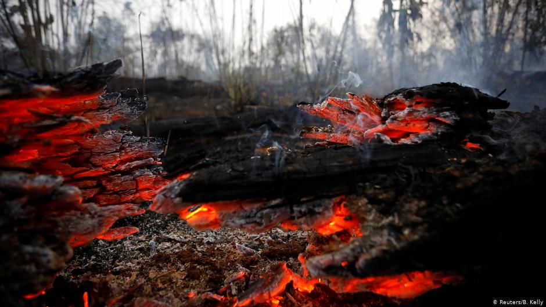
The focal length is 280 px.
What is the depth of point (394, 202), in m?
0.46
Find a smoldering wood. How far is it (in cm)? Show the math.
Position in the image: (301, 173)
Edge pixels: (178, 189), (445, 152)
Size in the image = √((445 - 178)² + (189 - 152)²) = 270 px
True size ≈ 48.1 cm
Depth = focal length × true size / size in the image = 280 × 48.1 / 270 = 49.9 cm
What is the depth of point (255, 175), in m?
0.51
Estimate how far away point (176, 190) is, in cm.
49.6
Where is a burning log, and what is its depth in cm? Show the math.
Position in the image: (404, 114)
Edge pixels: (303, 130), (509, 104)
Size in the image = √((509 - 303)² + (130 - 104)²) = 208 px
True size ≈ 44.9 cm
Depth = focal length × true size / size in the image = 280 × 44.9 / 208 = 60.4 cm
